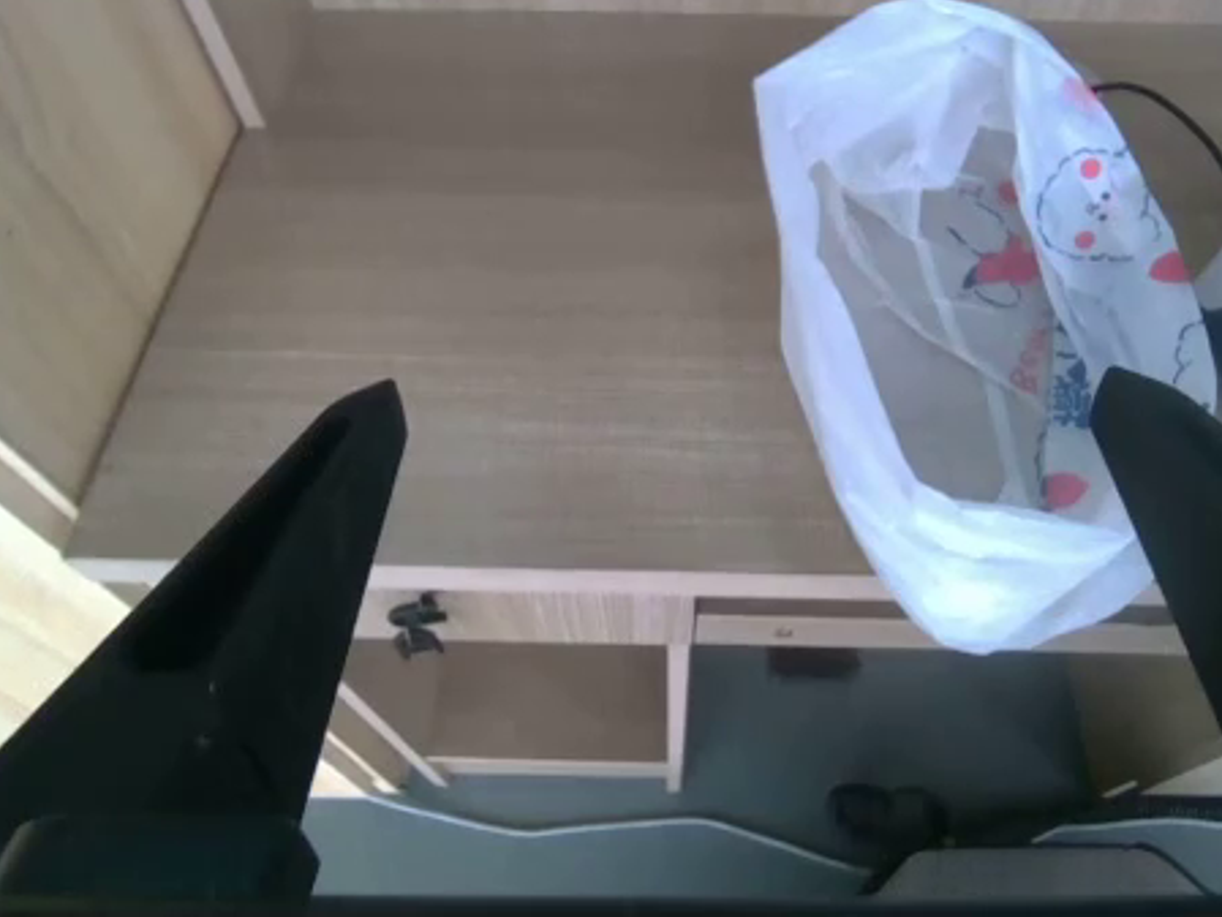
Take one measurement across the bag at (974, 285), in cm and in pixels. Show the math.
Physical span ≈ 34.0 cm
Edge pixels: (872, 8), (1097, 618)
Span in the image = √((1097 − 872)² + (618 − 8)²) = 650 px
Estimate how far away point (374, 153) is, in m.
0.618
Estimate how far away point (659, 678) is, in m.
1.039
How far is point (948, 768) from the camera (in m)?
1.099
